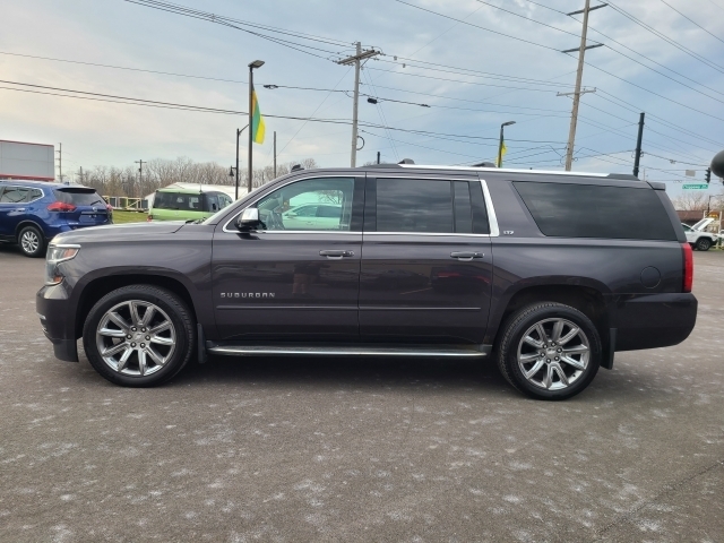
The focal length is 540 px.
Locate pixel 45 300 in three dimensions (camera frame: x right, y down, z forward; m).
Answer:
(-2.54, 0.23, 4.30)

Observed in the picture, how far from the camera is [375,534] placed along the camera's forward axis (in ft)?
8.17

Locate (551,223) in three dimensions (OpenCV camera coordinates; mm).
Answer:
(1577, -400, 4461)

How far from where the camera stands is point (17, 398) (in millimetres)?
3959

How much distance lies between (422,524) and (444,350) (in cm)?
195

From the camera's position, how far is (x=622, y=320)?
439cm

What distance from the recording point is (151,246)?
429 cm

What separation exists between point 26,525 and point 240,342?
2.10 m

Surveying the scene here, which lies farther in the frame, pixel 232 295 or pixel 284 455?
pixel 232 295

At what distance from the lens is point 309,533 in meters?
2.48

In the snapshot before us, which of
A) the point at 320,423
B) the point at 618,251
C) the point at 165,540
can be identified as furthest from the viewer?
the point at 618,251

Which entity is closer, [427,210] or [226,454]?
[226,454]

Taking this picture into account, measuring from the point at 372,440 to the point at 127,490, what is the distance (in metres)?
1.47

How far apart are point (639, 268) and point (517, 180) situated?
3.99 feet

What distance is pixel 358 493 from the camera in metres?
2.83

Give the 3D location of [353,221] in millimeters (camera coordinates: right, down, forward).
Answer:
(-70, -415, 4414)

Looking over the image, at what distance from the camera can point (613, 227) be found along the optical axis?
447cm

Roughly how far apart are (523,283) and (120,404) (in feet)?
10.6

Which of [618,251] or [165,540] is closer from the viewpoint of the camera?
[165,540]

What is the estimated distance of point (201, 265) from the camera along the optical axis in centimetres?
427

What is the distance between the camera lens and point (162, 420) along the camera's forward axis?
12.1ft

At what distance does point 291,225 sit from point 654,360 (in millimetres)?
4340

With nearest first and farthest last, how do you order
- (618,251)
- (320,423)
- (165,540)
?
(165,540)
(320,423)
(618,251)
